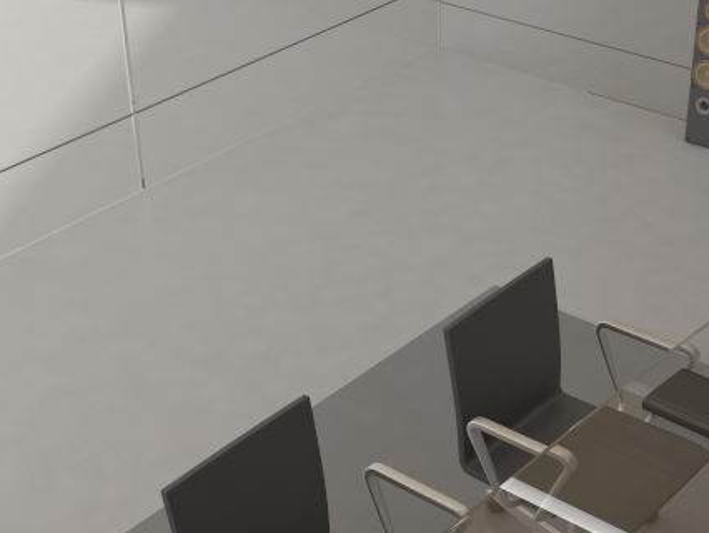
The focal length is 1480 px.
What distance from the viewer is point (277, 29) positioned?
6.11 metres

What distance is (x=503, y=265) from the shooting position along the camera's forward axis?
522 cm

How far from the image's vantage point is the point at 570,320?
4.88 m

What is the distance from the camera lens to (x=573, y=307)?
16.3ft

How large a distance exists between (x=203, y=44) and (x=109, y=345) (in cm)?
150

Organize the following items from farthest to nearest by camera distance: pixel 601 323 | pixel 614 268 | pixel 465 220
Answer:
1. pixel 465 220
2. pixel 614 268
3. pixel 601 323

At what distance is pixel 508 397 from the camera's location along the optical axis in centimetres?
361

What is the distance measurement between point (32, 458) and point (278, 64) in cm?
241

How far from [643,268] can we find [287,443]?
2373 mm

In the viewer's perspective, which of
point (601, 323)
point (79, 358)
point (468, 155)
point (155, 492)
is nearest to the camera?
point (601, 323)

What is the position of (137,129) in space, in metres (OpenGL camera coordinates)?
(-0.83, 0.52, -5.69)

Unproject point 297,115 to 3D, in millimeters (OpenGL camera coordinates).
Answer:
(-246, 646, -6373)

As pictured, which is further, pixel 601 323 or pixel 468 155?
pixel 468 155

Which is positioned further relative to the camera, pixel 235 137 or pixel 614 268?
pixel 235 137

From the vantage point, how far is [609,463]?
305 centimetres

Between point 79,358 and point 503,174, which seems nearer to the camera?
point 79,358

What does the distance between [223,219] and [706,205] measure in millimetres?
1821

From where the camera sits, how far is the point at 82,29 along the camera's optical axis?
532 cm

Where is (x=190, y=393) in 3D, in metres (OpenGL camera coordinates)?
(-0.51, -0.40, -4.59)

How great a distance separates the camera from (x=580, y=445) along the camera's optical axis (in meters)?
3.11

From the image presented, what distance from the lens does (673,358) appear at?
3.38 m

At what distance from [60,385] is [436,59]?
9.56ft

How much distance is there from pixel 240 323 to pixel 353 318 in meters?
0.38
